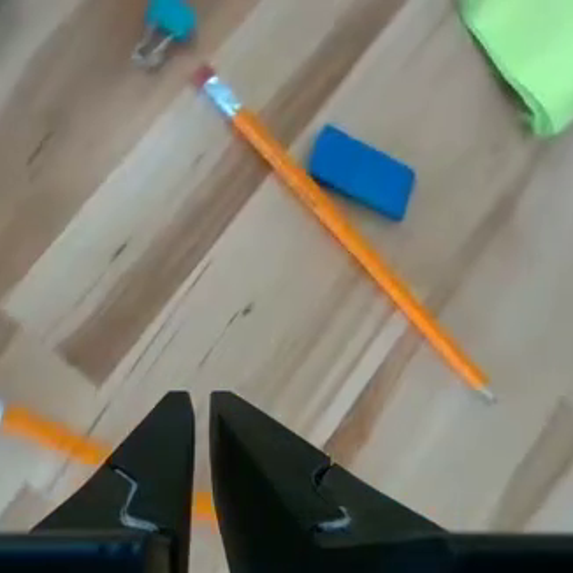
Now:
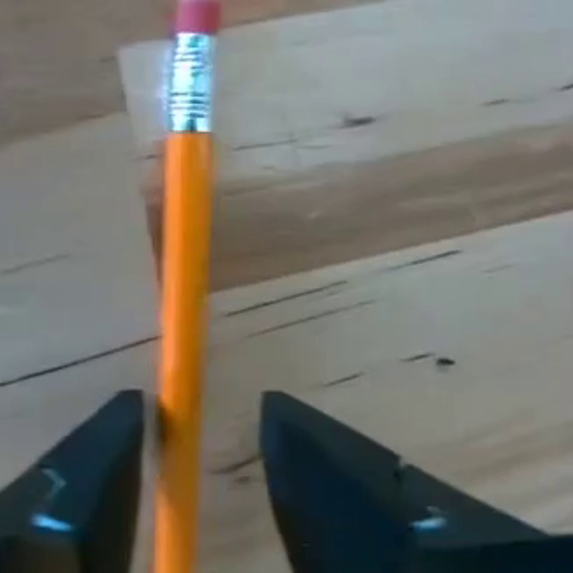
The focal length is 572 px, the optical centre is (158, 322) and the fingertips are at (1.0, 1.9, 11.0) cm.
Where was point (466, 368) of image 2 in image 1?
[258, 306]
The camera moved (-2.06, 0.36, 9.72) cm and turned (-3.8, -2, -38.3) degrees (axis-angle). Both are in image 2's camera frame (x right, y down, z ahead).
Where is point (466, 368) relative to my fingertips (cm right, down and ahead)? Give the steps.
Match in image 1: (258, 306)
Lens distortion: small
Without the rotation = (258, 306) rotated by (3.8, 2, 38.3) degrees = (278, 343)
Shift in x = 278 - 466 = -188 px
Pixels from centre = 278 - 158 = 120 px
Depth = (focal length * move right - pixels from centre * move ahead) / shift = (572 * (-2.06) - 120 * 9.72) / (-188) = (-1178.32 - 1166.4) / (-188) = -2344.72 / (-188) = 12.5 cm
Right of the camera = (x - centre x) * depth / focal length = (466 - 158) * 12.5 / 572 = 6.7 cm
Down from the camera = (y - centre y) * depth / focal length = (368 - 322) * 12.5 / 572 = 1.0 cm
From the fingertips = (right, down, depth) - fingertips = (6.7, 1.0, 12.5) - (1.0, 1.9, 11.0) = (5.7, -0.9, 1.5) cm
Between the fingers? no
